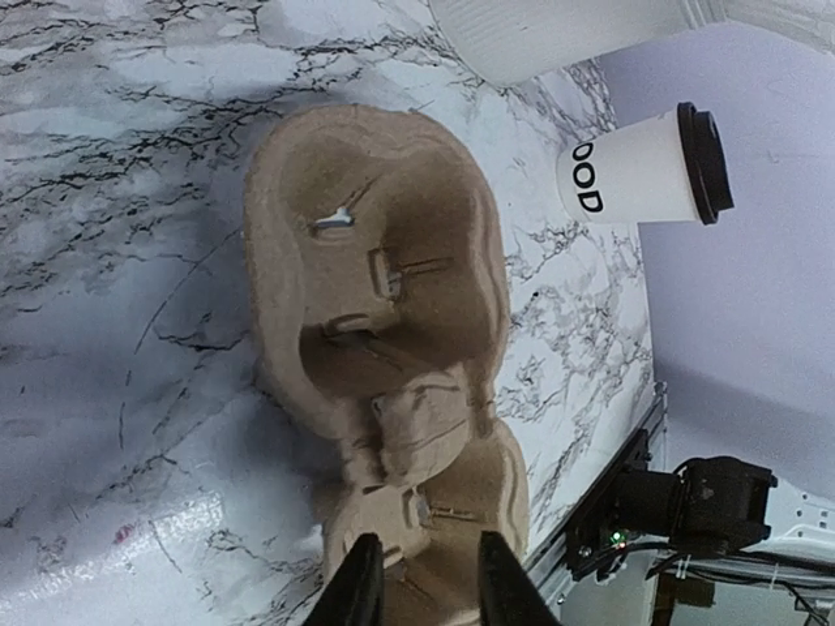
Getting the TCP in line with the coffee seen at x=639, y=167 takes 142 millimetres right and 73 millimetres up.
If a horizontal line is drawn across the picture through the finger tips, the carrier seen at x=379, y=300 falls above it.
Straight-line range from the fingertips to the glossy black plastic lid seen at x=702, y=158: 271 millimetres.
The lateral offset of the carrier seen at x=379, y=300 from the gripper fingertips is 20 millimetres left.
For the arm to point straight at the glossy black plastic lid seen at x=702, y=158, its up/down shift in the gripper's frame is 86 millimetres up.
